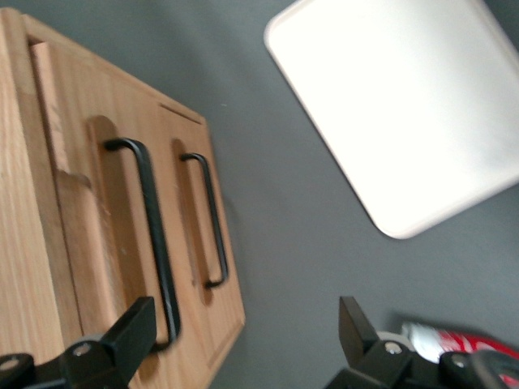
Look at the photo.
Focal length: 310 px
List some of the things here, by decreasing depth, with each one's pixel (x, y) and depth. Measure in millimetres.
- white rectangular tray: [416, 102]; 448 mm
- wooden cabinet: [76, 250]; 204 mm

